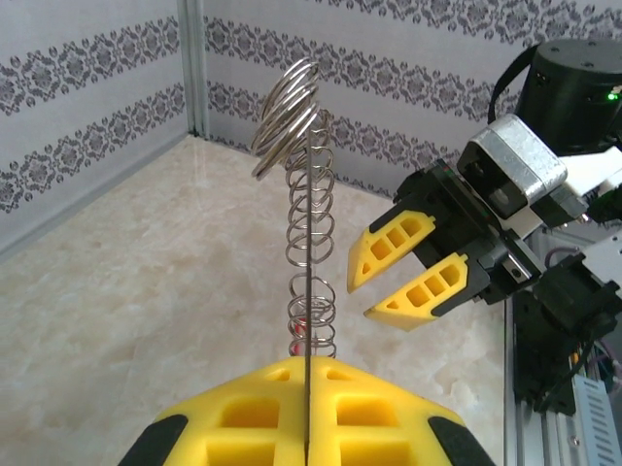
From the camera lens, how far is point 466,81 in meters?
0.665

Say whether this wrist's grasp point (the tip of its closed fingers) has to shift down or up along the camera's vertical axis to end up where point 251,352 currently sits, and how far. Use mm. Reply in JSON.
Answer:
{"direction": "down", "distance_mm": 115}

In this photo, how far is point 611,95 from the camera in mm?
218

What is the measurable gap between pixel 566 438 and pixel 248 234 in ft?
1.688

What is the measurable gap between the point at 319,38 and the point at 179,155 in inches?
14.56

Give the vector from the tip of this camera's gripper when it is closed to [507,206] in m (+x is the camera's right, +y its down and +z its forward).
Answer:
(0.107, -0.050, 0.108)

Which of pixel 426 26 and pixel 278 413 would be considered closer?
pixel 278 413

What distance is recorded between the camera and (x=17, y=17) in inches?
19.79

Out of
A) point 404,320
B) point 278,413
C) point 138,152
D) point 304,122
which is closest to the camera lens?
point 278,413

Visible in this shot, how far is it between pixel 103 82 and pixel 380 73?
49.6 cm

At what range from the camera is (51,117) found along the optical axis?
591 millimetres

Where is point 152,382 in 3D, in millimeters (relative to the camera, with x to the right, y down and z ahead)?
(-178, 171, 444)

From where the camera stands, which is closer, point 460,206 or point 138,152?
point 460,206

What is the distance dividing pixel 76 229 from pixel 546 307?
0.697 meters

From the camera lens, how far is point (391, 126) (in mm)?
766

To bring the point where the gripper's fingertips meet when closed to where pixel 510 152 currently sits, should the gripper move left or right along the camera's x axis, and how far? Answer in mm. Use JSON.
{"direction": "right", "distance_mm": 96}

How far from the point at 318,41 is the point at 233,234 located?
0.403m

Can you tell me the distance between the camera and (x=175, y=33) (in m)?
0.781

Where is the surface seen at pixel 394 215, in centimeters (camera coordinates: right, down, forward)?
(5.4, -1.3, 23.2)

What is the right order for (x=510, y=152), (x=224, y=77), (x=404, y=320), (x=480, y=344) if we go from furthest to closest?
(x=224, y=77)
(x=480, y=344)
(x=404, y=320)
(x=510, y=152)

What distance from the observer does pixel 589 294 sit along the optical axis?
0.441 m

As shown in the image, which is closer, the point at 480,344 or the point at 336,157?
the point at 480,344

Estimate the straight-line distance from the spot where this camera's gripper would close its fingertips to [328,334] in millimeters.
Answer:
436

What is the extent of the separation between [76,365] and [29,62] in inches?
16.76

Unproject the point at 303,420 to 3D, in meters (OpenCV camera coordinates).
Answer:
(0.000, 0.031, 0.063)

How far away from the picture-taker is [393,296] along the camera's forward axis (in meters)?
0.220

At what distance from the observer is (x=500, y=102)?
661 millimetres
